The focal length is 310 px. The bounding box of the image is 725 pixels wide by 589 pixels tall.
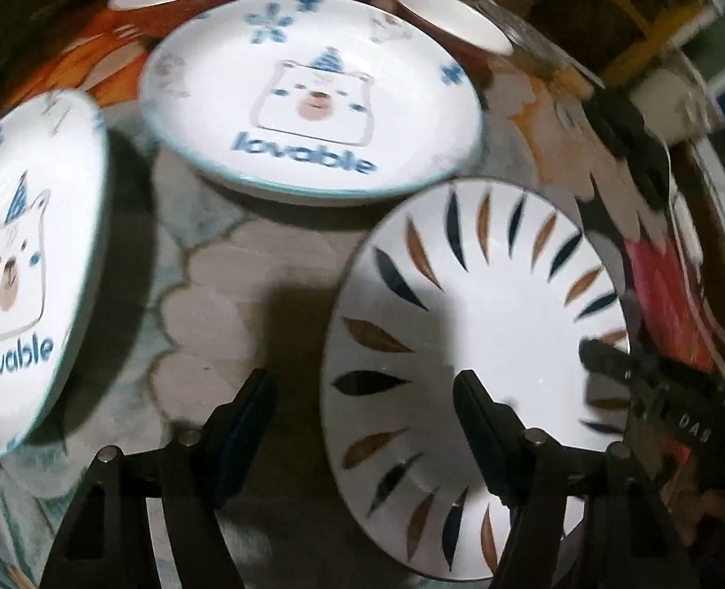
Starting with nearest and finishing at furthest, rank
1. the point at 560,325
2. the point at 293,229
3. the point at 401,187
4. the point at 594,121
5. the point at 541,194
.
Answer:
1. the point at 401,187
2. the point at 293,229
3. the point at 560,325
4. the point at 541,194
5. the point at 594,121

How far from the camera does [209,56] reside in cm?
13.4

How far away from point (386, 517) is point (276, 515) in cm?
4.6

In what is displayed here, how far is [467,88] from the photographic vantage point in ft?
0.502

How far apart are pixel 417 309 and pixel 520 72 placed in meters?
0.337

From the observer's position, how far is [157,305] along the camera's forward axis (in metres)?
0.113

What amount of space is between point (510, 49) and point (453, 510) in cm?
32.4

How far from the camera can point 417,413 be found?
129 mm

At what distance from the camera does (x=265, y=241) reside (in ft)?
0.441

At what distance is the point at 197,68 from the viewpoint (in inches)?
5.14

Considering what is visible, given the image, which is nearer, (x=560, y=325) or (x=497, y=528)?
(x=497, y=528)

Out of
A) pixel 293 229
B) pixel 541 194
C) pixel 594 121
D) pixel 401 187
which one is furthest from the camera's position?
pixel 594 121

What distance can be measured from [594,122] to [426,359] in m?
0.410

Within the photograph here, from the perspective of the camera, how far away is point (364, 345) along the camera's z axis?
0.122 meters

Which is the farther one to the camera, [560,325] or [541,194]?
[541,194]

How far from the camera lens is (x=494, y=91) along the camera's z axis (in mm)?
227

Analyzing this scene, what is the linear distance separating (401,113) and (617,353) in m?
0.197

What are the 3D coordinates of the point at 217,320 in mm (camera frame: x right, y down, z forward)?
(-60, 11, 120)

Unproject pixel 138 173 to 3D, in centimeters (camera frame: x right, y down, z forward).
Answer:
(-11.5, -6.2, 12.2)

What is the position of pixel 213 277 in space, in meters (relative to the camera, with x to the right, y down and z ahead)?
(-0.064, -0.007, 0.124)

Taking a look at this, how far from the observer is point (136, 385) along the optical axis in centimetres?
10.2

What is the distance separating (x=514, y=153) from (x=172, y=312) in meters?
0.247
